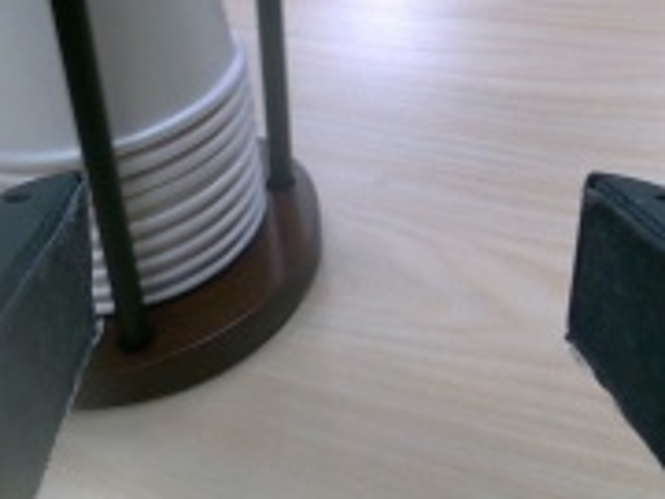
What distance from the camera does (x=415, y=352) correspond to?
0.186m

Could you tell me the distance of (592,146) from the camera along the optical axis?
247 millimetres

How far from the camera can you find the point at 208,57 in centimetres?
17.2

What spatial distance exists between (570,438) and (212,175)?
92 millimetres

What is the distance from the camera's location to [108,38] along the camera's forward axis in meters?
0.150

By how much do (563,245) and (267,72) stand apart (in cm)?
8.8

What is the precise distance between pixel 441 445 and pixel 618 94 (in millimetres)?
156

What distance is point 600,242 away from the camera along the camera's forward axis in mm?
100

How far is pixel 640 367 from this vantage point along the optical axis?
93 millimetres

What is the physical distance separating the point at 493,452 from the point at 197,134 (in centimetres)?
8.8

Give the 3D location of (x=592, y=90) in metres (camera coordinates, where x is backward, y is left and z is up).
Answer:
(-0.274, -0.087, 0.054)

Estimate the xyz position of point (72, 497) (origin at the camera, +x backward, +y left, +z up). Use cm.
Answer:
(-16.1, 5.2, -4.9)

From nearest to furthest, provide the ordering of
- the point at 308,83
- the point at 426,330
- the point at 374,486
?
1. the point at 374,486
2. the point at 426,330
3. the point at 308,83

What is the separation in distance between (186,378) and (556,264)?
0.313 ft

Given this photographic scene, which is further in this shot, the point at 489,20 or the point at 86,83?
the point at 489,20

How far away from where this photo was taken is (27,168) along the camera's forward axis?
15.9cm

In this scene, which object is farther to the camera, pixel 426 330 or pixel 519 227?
pixel 519 227

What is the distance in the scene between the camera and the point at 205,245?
186 mm

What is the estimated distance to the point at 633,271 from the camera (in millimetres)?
93

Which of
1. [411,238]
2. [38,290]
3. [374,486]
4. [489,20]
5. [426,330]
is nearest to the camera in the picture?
[38,290]

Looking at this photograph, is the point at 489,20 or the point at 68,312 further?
the point at 489,20

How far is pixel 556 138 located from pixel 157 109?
0.138 metres

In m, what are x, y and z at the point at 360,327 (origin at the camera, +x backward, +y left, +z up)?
(-0.193, -0.006, -0.018)
